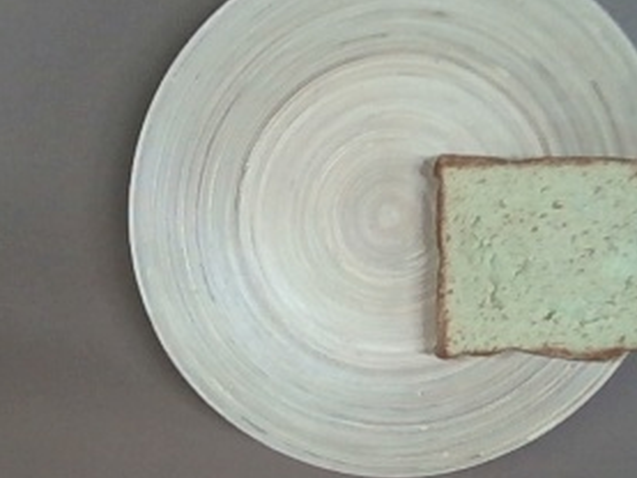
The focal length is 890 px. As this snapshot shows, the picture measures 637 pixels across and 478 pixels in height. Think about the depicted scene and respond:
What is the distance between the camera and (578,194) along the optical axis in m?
0.50

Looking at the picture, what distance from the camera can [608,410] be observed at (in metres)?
0.57

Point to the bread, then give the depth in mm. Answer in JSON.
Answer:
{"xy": [569, 253], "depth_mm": 502}

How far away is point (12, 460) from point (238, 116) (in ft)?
0.86

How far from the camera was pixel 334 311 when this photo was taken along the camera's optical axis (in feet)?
1.76

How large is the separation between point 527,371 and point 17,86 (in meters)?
0.34

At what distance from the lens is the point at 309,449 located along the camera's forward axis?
0.52 meters

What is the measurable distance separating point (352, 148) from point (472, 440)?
185mm

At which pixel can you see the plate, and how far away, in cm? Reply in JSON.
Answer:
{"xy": [304, 210], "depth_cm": 52.8}

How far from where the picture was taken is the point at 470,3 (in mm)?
502

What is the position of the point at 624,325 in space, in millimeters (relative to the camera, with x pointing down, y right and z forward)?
(48, 166, 498)

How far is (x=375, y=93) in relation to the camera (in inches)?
20.45

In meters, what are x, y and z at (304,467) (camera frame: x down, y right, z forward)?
(0.147, -0.009, 0.563)

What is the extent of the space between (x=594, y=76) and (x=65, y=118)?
29.8 cm

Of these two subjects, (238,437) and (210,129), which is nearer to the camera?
(210,129)

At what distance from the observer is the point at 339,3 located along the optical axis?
19.60 inches

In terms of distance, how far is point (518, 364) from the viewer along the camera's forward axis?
0.53 meters

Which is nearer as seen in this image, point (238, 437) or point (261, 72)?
point (261, 72)
